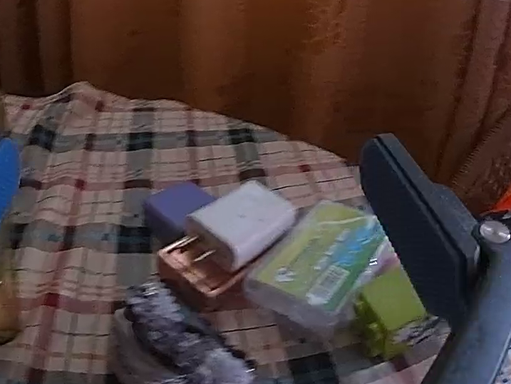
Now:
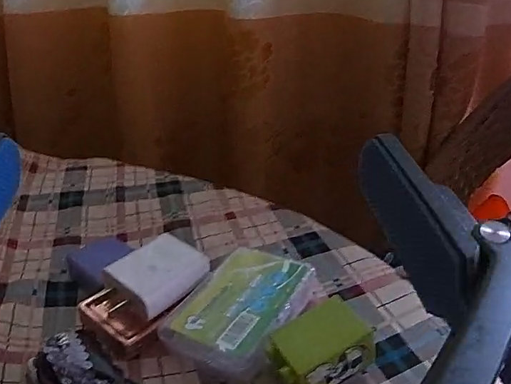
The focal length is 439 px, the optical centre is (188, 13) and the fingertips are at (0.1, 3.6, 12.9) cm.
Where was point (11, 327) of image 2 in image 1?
[81, 275]
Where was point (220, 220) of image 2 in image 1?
[295, 171]
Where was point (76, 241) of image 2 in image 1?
[148, 185]
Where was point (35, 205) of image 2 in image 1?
[103, 145]
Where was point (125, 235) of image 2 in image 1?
[199, 181]
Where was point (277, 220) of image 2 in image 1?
[352, 175]
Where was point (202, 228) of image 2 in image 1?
[278, 179]
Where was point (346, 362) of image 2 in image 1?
[428, 322]
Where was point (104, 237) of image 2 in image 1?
[177, 182]
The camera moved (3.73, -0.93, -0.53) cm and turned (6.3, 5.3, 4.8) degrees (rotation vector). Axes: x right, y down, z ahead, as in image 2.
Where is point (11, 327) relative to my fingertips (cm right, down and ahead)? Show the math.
Same point in image 1: (81, 275)
Lens distortion: too large to triangulate
Depth ≈ 18.5 cm
Right of the camera ≈ -10.0 cm
Down from the camera ≈ 17.6 cm
Offset = (right, down, depth) - fingertips = (-10.0, 17.6, 18.5) - (0.1, 3.6, 12.9) = (-10.1, 14.0, 5.6) cm
Between the fingers? no
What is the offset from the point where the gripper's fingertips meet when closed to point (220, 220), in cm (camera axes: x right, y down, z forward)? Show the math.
Same point in image 1: (295, 171)
Lens distortion: too large to triangulate
Depth ≈ 29.4 cm
Right of the camera ≈ 2.3 cm
Down from the camera ≈ 15.0 cm
Offset = (right, down, depth) - fingertips = (2.3, 15.0, 29.4) - (0.1, 3.6, 12.9) = (2.2, 11.4, 16.5) cm
Between the fingers? no
